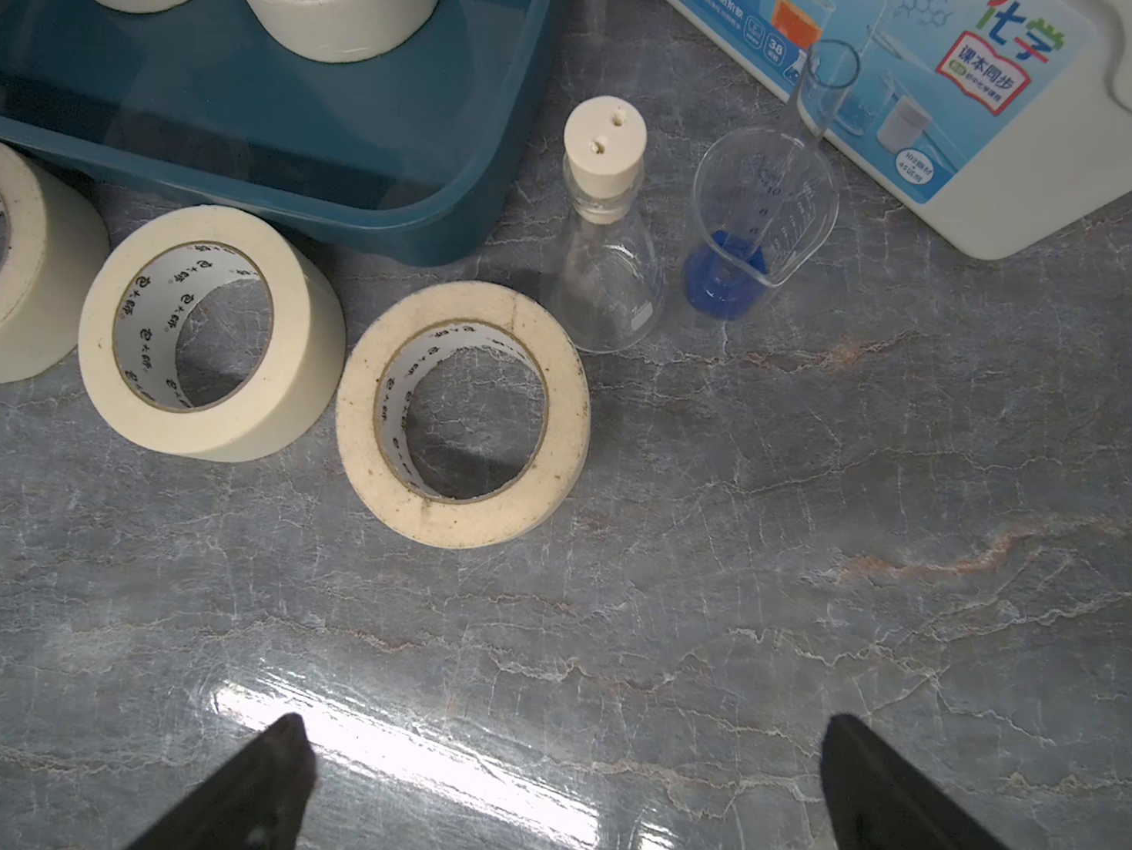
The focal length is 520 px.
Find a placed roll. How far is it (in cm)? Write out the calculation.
Pixel: (454, 316)
Endpoints: (463, 282), (463, 547)
Size in pixels = 547 − 282 = 265 px
Real size ≈ 11.5 cm
Depth = focal length × real size ÷ size in pixels = 520 × 11.5 ÷ 265 = 22.6 cm
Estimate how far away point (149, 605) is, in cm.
27.0
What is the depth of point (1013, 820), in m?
0.235
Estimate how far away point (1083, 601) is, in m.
0.246
